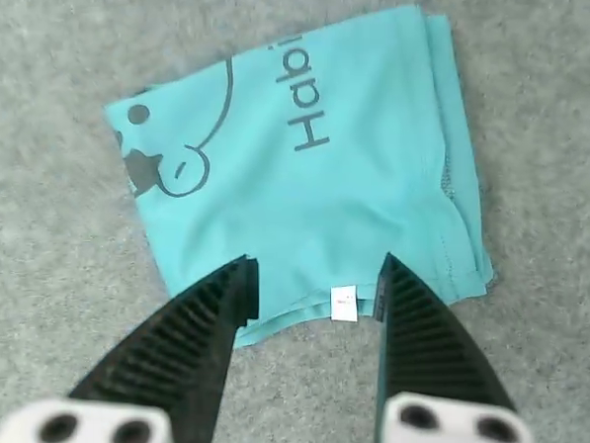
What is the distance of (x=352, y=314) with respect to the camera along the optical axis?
0.227 m

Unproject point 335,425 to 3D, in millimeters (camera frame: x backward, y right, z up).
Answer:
(-267, 24, -119)

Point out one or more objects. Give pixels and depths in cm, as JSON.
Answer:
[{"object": "small white tag", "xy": [344, 303], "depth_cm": 22.8}, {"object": "folded teal shirt", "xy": [300, 195], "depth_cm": 22.5}]

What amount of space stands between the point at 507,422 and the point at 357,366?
19.2cm

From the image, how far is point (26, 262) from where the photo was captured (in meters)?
0.249

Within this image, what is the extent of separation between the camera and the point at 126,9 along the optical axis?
22.7 cm

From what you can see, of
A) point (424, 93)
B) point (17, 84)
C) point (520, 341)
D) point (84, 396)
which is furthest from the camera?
point (520, 341)

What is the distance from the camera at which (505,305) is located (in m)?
0.256

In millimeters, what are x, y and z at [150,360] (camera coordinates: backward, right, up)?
(-90, -29, -28)

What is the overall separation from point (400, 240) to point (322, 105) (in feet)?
0.250

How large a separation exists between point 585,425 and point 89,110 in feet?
1.096

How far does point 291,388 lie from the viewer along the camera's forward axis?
0.263 meters

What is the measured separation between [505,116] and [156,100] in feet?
0.588

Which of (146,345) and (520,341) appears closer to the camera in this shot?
(146,345)

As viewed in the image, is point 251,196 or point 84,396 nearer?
point 84,396

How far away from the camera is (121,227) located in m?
0.246

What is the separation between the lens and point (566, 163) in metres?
0.243

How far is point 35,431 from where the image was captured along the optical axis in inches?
2.76
